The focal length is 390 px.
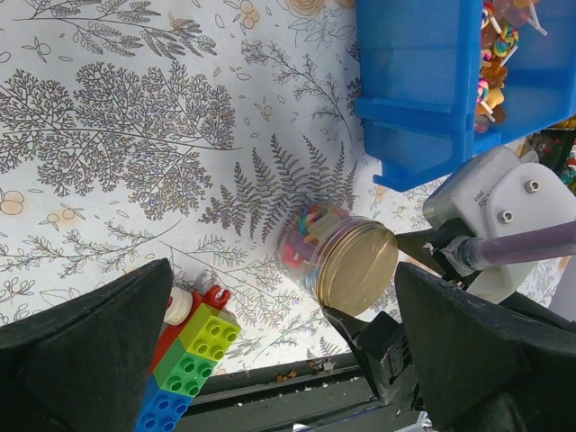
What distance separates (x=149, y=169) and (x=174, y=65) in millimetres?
71

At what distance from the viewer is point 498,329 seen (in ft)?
0.266

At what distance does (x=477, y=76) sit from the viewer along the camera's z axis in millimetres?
243

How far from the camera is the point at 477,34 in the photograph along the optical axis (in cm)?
23.2

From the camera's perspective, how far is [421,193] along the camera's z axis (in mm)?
434

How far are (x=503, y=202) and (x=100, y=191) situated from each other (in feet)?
0.757

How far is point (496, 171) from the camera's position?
0.519 feet

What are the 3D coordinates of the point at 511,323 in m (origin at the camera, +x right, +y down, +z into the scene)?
(0.050, 0.024, 0.086)

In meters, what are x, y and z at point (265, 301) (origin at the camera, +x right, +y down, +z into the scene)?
(-0.021, 0.079, 0.360)

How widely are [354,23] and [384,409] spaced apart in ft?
1.605

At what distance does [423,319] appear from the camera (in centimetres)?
11.6

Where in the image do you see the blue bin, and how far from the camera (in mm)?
(414, 90), 285 mm

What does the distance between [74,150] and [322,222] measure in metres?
0.185

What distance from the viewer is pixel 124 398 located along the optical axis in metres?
0.106

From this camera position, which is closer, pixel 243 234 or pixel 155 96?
pixel 155 96

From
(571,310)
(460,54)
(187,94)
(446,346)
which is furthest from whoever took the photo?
(571,310)

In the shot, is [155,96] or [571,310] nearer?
[155,96]

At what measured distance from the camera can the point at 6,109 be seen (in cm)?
21.2
